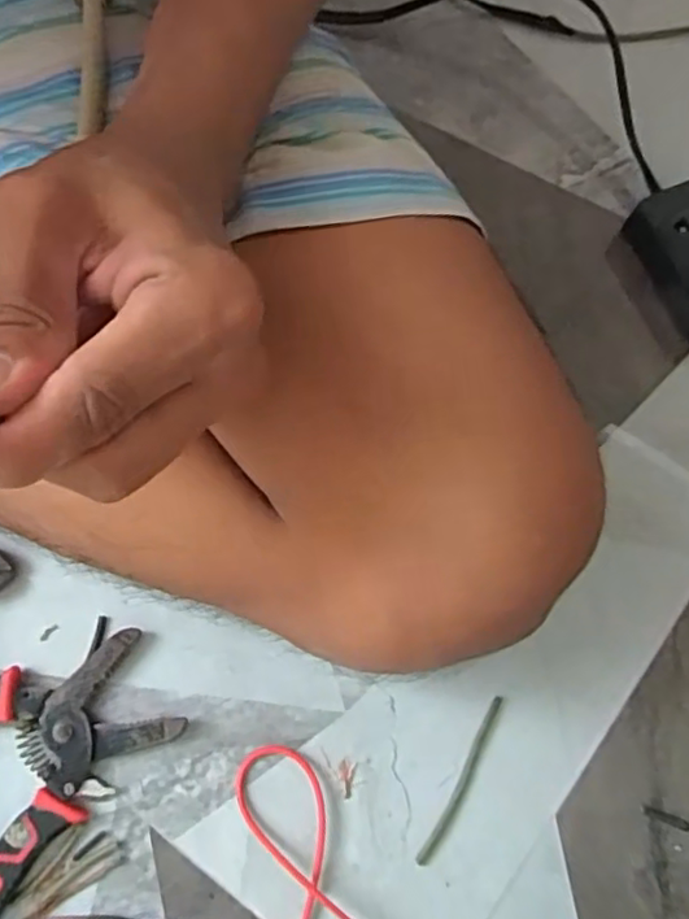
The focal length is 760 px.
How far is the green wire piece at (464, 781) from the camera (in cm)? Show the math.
Edges: (502, 697), (421, 866)
Physical size ≈ 8.2 cm
Size in the image = √((502 − 421)² + (866 − 697)²) = 187 px
Distance = focal length × physical size ÷ size in the image = 760 × 8.2 ÷ 187 = 33.3 cm
